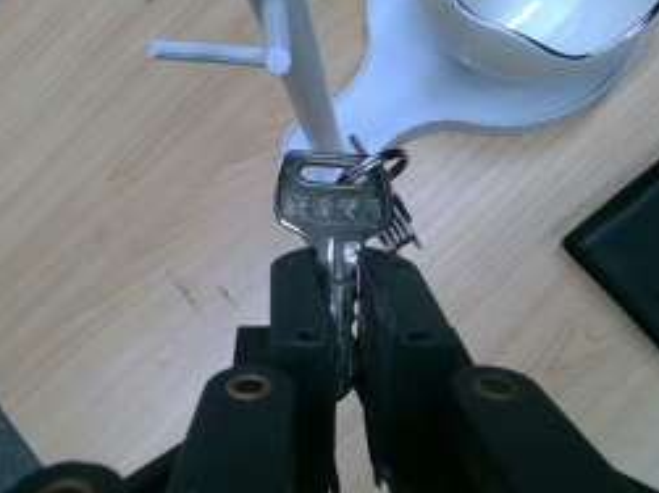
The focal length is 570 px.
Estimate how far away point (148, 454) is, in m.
0.363
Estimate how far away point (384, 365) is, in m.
0.085
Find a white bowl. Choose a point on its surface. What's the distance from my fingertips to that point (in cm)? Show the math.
Where the fingertips would meet: at (329, 302), depth ≈ 11.4 cm
White bowl: at (534, 11), depth ≈ 34.5 cm
Ahead = object depth − fingertip depth = 34.5 − 11.4 = 23.1 cm
Right of the fingertips ≈ 14.5 cm
Down from the fingertips ≈ -16.2 cm
Distance = √(ahead² + right² + down²) = √(23.1² + 14.5² + (-16.2)²) = 31.7 cm
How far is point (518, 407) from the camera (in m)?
0.070
